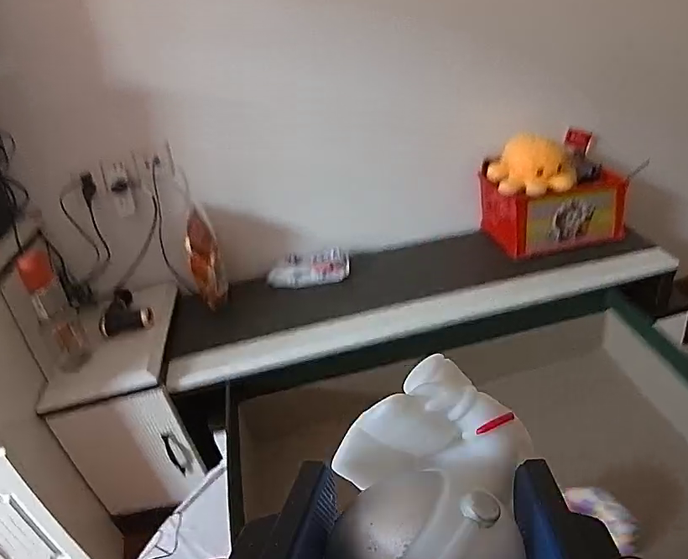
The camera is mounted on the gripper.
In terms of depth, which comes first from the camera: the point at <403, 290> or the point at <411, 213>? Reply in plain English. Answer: It looks like the point at <403, 290> is nearer.
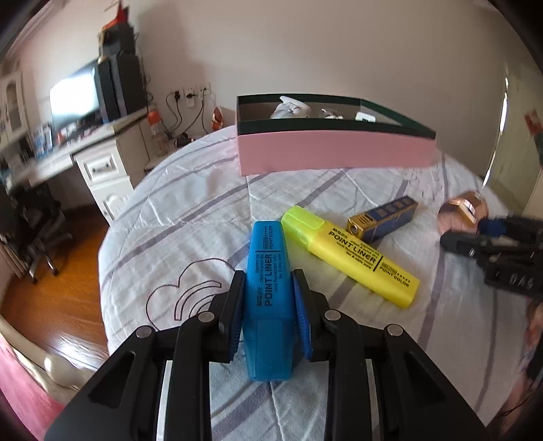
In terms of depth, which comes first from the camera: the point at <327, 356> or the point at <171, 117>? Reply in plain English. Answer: It looks like the point at <327, 356> is nearer.
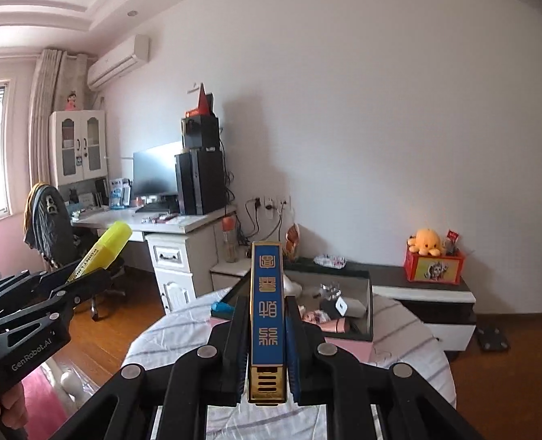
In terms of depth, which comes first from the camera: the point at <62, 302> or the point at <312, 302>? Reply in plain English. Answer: It looks like the point at <62, 302> is nearer.
